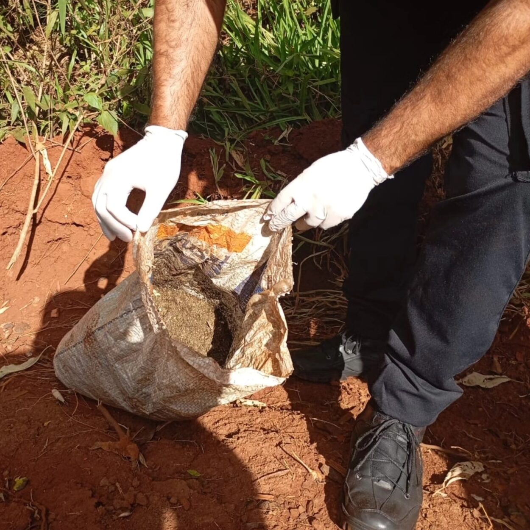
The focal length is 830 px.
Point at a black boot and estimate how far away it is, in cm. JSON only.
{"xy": [338, 358], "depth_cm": 155.7}
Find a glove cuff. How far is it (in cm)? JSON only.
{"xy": [369, 162], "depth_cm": 119.0}
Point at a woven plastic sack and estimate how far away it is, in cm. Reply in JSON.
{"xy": [143, 338], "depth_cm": 129.0}
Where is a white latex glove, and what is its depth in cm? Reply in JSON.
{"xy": [327, 190], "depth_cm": 119.0}
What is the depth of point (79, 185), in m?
1.826
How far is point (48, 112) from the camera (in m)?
1.848
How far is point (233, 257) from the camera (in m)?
1.438
